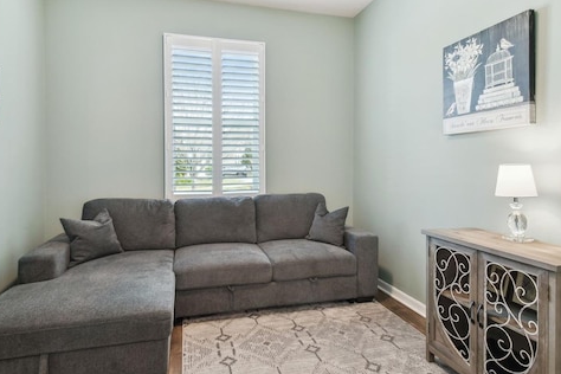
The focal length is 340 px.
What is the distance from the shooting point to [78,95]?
3108 mm

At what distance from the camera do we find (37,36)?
9.35 feet

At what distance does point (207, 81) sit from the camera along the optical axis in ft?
11.3

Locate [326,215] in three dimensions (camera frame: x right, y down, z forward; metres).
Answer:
(0.44, 0.28, 3.32)

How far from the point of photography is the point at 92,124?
10.4ft

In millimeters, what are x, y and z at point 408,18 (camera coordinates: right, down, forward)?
(1120, -1482, 2954)

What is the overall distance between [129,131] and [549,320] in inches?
132

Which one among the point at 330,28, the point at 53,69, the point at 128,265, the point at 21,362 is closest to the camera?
the point at 21,362

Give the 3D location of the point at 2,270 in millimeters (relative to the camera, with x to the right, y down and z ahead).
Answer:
(-1927, 576, 2301)

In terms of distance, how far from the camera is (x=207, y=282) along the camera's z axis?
104 inches

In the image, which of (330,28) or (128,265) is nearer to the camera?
(128,265)

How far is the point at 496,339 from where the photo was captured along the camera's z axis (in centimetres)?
175

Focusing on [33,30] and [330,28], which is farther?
[330,28]

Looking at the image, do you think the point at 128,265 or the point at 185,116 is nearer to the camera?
the point at 128,265

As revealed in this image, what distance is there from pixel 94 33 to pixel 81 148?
1.10 meters

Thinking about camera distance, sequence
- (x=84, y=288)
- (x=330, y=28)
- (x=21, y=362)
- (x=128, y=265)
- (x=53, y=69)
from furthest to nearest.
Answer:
(x=330, y=28)
(x=53, y=69)
(x=128, y=265)
(x=84, y=288)
(x=21, y=362)

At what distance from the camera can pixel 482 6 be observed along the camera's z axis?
2257mm

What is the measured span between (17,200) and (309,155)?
8.89 ft

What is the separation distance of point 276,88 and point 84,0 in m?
2.02

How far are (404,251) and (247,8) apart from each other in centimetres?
291

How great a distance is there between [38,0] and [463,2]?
3.49m

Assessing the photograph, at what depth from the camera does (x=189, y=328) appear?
257 centimetres

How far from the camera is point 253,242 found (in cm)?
331
